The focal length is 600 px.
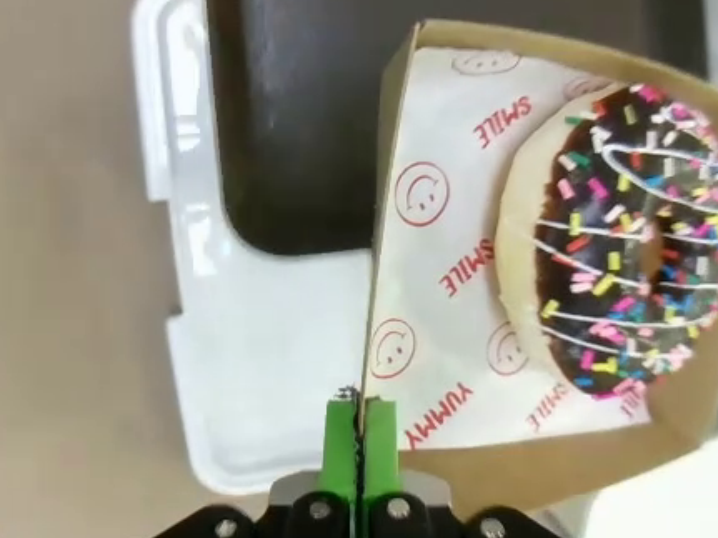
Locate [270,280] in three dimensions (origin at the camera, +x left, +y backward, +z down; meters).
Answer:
(0.076, -0.515, 0.010)

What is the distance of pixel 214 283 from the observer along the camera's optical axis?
0.50 metres

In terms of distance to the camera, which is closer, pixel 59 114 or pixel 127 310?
pixel 59 114

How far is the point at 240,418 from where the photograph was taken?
0.54 meters

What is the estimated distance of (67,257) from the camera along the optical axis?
47.4 centimetres

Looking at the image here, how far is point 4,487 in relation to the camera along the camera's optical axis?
19.93 inches

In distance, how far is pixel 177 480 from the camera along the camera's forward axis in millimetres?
548

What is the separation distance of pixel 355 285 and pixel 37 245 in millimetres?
282

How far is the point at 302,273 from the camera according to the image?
1.703 feet

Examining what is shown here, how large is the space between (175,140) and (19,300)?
0.20 m

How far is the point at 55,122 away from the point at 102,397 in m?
0.25

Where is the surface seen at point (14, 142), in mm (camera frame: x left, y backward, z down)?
(287, -440, -106)

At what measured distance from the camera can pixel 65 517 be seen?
20.84 inches

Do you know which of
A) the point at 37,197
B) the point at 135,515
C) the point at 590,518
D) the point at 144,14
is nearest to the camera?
the point at 144,14

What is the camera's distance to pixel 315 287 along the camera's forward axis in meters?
0.53

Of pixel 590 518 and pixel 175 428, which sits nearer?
pixel 175 428

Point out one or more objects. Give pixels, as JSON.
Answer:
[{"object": "cardboard tray", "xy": [510, 475]}, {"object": "sprinkled chocolate donut", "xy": [635, 244]}]

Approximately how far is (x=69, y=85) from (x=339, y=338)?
323 mm
